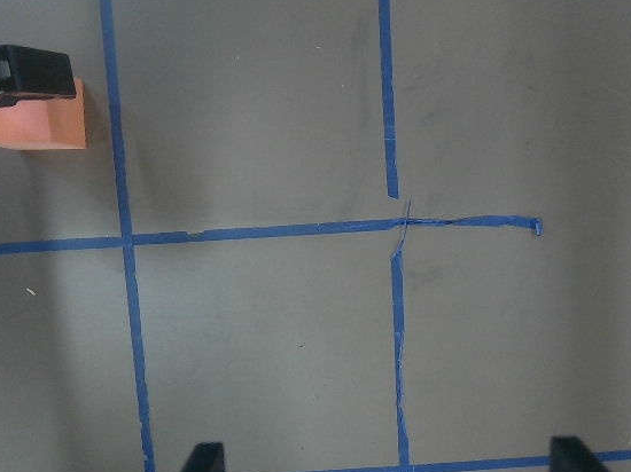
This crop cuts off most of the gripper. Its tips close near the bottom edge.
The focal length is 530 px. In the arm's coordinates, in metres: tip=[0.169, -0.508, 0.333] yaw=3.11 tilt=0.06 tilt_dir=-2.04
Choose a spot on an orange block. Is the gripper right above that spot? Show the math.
Orange block: pixel (32, 124)
Going straight down, the gripper lands at: (351, 305)
Gap right in the image ~ -0.246 m
Gap up in the image ~ 0.158 m
Image right, in the arm's axes = (cos(yaw), sin(yaw)) = (cos(3.11), sin(3.11)) = (-1.000, 0.032)
Image up, in the arm's axes = (-sin(yaw), cos(yaw)) = (-0.032, -1.000)
Move = gap right * image right + gap up * image up = -0.246 * (-1.000, 0.032) + 0.158 * (-0.032, -1.000) = (0.241, -0.166) m
Goal = tip + move = (0.169, -0.508) + (0.241, -0.166) = (0.410, -0.674) m
Distance to move = sqrt(0.241**2 + (-0.166)**2) = 0.293 m
Lined up (within 0.02 m)? 0.293 >= 0.02, so no
